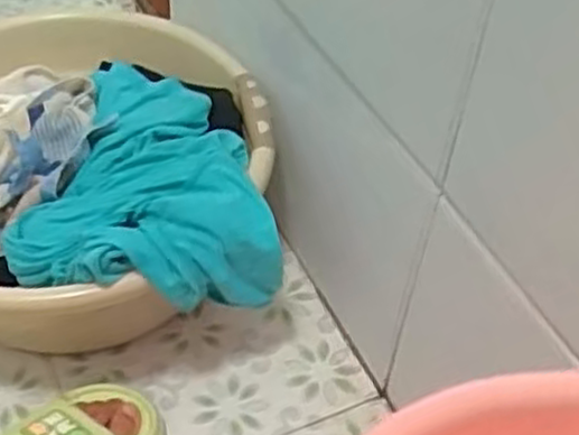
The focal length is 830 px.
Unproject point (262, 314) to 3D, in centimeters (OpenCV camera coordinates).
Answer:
(-2.9, 10.4, 88.5)

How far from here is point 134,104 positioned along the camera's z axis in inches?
33.67

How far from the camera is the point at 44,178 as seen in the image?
2.552 feet

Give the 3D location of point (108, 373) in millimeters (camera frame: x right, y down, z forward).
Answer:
(-185, 159, 836)

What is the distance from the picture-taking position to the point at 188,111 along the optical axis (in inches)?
32.34

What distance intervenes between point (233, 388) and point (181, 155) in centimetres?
24.3

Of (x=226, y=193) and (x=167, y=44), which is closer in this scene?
(x=226, y=193)

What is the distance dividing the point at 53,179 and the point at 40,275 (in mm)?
98

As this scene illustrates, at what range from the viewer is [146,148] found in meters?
0.784

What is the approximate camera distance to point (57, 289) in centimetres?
70.1

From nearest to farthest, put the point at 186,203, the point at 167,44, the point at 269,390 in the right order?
the point at 186,203 < the point at 269,390 < the point at 167,44

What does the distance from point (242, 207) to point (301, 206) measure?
0.833ft

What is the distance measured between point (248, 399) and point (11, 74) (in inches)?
17.85

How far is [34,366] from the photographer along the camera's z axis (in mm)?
849

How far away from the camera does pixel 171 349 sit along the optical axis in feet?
2.851

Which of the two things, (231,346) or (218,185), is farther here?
(231,346)

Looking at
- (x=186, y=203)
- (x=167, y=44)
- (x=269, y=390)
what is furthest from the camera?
(x=167, y=44)

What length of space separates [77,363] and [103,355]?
0.094 ft

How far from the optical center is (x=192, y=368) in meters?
0.852

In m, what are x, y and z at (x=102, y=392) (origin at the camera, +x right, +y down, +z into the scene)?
(-0.181, 0.169, 0.792)

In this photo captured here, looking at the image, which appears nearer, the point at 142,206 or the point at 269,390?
the point at 142,206

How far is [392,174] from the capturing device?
935 millimetres

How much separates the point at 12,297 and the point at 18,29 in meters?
0.377
